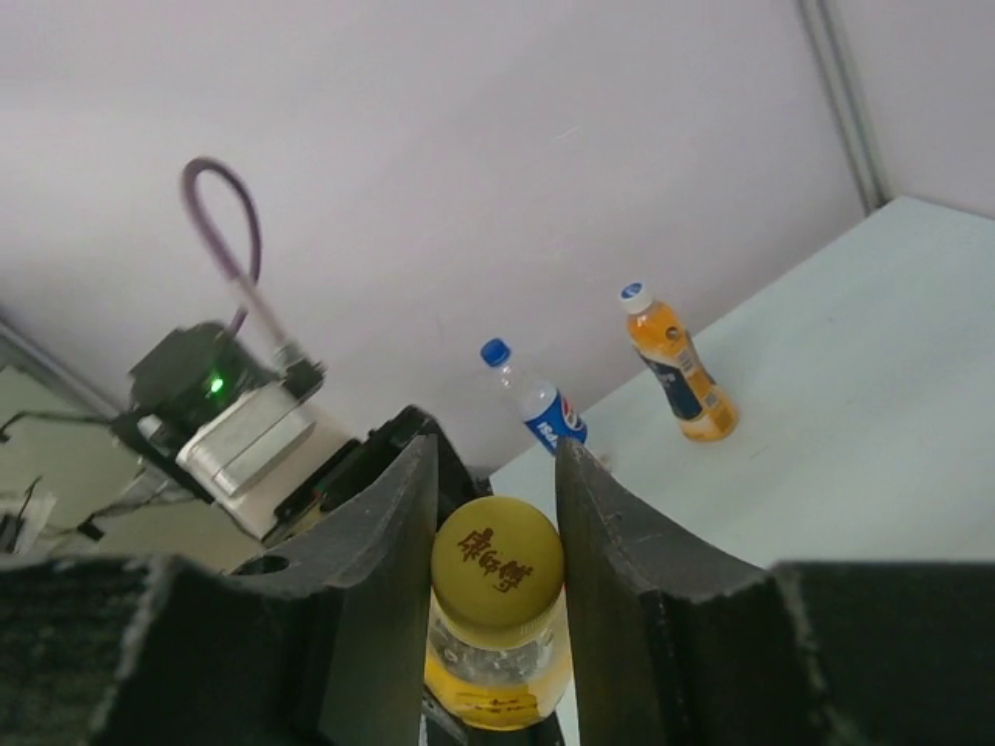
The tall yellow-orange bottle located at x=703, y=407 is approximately 4.9 cm in width.
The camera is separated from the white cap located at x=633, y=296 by 62.0 cm.
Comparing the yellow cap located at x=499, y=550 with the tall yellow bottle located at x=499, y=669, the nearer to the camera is the yellow cap.
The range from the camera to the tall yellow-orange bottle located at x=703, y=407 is 68.0 cm.
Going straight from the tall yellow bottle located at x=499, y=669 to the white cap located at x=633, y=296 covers 51.4 cm.
